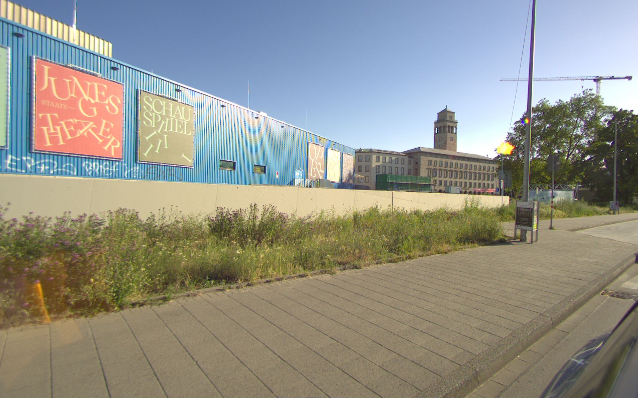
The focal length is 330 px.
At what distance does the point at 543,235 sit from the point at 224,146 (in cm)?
2251

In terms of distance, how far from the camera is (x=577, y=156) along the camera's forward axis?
218 ft

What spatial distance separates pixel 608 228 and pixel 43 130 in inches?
1115

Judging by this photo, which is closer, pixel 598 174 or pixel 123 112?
pixel 123 112

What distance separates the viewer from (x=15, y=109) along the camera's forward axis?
15179 millimetres

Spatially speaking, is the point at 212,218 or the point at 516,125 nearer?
the point at 212,218

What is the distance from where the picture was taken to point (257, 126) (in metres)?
30.8

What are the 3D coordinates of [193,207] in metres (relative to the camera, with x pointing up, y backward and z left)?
(-0.29, -8.22, 3.01)

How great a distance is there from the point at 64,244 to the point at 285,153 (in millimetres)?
31751

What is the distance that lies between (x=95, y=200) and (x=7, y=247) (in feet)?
10.7

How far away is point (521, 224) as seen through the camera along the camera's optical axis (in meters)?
10.8

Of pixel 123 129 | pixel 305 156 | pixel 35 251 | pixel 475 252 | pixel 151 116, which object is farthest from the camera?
pixel 305 156

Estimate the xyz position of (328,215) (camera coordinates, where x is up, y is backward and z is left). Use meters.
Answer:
(-0.68, -11.28, -0.48)

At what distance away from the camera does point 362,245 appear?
7.13 metres

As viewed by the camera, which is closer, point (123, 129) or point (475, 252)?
point (475, 252)

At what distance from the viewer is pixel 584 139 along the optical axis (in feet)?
206

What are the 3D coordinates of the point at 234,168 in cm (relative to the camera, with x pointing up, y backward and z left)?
(222, -2831, 691)

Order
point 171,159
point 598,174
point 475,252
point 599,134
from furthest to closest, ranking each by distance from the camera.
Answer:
point 599,134 > point 598,174 > point 171,159 > point 475,252

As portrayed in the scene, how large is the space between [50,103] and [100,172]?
3.99m

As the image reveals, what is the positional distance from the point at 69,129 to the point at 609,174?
73833 millimetres

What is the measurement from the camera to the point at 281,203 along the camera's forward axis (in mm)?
10007

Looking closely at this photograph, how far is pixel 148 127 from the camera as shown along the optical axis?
20979 millimetres

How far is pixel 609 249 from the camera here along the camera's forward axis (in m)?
9.25
